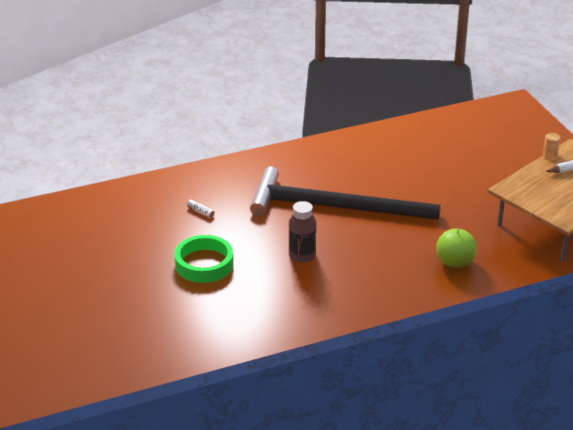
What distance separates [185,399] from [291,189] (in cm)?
80.8

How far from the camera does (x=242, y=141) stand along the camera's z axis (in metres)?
4.106

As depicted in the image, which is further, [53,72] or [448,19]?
[448,19]

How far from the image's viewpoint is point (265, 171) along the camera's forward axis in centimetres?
226.4

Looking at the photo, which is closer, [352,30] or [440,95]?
[440,95]

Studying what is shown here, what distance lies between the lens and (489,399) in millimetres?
1665

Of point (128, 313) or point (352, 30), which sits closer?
point (128, 313)

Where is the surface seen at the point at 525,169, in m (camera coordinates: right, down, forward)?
(0.397, -0.075, 2.177)

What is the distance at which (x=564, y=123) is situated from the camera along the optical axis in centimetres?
419.4

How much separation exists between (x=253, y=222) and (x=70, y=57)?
8.181 feet

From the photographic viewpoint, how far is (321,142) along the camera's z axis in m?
2.382

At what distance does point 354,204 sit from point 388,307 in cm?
25.2

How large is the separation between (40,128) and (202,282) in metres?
2.242

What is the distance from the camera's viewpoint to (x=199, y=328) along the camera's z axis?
197.1cm

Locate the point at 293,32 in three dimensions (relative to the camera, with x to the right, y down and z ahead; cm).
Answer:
(2.4, -65.0, 468.2)

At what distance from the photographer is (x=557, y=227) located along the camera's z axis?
2.051 m

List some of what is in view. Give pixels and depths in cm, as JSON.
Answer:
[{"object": "cylinder", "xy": [551, 146], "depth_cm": 218.2}]

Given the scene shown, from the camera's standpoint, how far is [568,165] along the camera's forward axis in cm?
216.2
